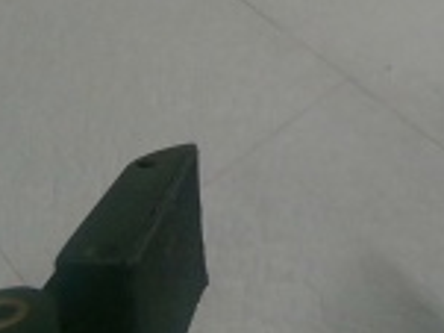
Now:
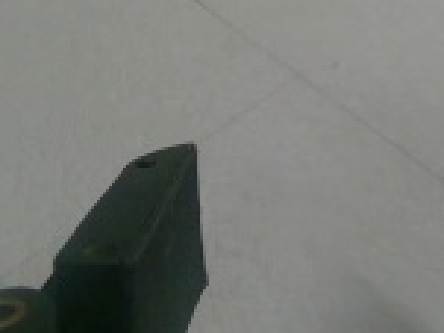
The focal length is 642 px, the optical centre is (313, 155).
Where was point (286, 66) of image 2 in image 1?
[336, 68]
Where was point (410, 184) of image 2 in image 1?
out of view
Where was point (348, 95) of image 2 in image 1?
[402, 100]
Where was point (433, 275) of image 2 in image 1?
out of view
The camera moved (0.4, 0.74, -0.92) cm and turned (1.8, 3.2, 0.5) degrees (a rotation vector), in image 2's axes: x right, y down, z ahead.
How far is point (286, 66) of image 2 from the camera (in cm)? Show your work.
Match in image 1: (336, 68)
Lens distortion: small
Corrected for the turn = (336, 68) rotated by (-1.8, -3.2, -0.5) degrees = (299, 88)
Disparity in y = 88 - 66 = 22 px
Pixels from centre = 88 - 155 = -67 px
Depth = (focal length × move down - pixels from centre × move ahead) / disparity = (642 × 0.74 - (-67) × (-0.92)) / 22 = (475.08 - 61.64) / 22 = 413.44 / 22 = 18.8 cm
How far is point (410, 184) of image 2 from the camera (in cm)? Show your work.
Match in image 1: out of view, so can't triangulate
Estimated depth ≈ 16.3 cm
